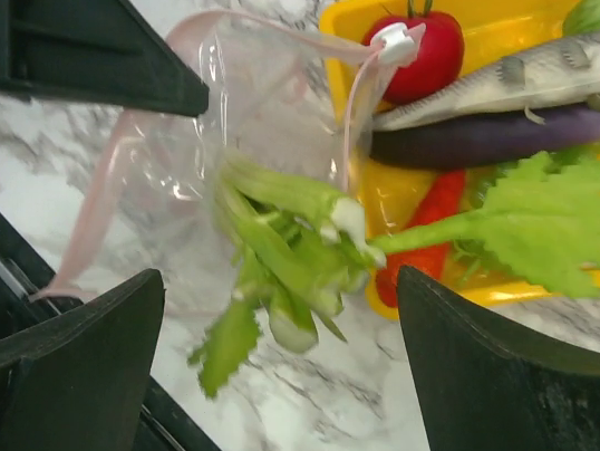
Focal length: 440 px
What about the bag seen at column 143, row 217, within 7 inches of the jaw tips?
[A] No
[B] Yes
[A]
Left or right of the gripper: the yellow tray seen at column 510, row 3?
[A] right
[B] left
[A]
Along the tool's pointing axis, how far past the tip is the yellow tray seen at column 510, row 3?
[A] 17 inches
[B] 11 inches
[B]
